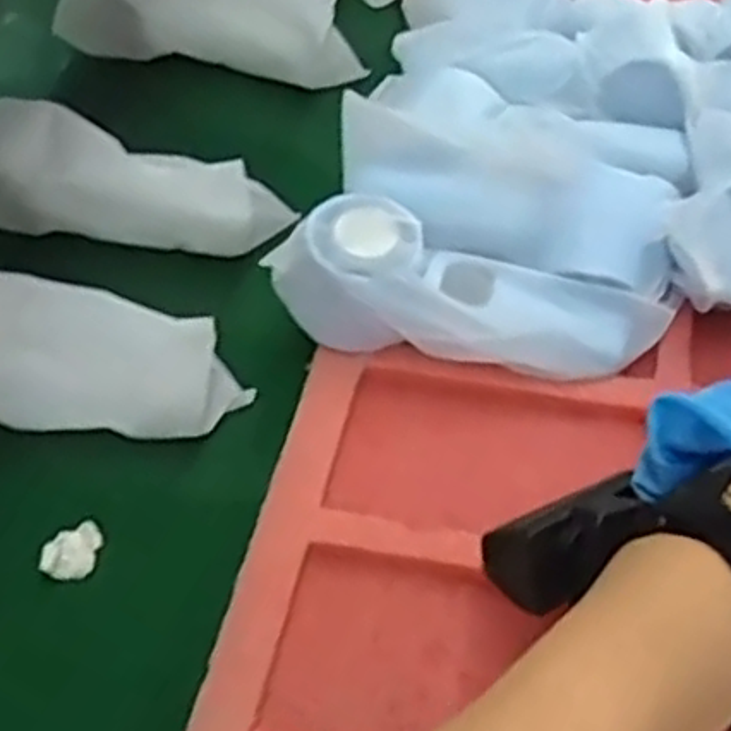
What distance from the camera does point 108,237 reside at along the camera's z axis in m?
0.556

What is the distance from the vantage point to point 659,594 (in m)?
0.295

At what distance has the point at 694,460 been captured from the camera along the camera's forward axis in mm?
363

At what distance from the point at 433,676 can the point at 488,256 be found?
0.190 meters

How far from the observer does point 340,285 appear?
0.442 metres

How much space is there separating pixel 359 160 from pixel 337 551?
0.192 metres

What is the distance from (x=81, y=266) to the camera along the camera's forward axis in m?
0.565

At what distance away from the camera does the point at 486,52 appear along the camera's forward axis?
1.719ft

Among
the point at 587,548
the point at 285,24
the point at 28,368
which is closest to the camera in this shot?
the point at 587,548

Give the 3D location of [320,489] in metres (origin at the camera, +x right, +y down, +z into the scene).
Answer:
(-0.019, 0.053, 0.441)

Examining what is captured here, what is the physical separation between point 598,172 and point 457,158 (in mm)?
69

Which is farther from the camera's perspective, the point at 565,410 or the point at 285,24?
the point at 285,24

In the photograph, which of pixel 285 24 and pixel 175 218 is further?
pixel 285 24

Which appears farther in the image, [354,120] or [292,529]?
[354,120]

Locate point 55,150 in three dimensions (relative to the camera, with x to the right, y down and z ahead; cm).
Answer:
(-16.6, -11.7, 54.8)

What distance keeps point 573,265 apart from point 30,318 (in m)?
0.252

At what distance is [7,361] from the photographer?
18.75 inches

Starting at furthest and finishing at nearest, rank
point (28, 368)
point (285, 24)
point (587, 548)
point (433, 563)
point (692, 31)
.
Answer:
point (285, 24) > point (692, 31) > point (28, 368) > point (433, 563) > point (587, 548)

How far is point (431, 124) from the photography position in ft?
1.566

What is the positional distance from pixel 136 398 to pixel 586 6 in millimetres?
325

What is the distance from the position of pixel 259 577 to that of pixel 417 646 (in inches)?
2.81

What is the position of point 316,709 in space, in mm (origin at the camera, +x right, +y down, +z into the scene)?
(-18, 134, 402)

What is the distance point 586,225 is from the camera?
1.477 feet
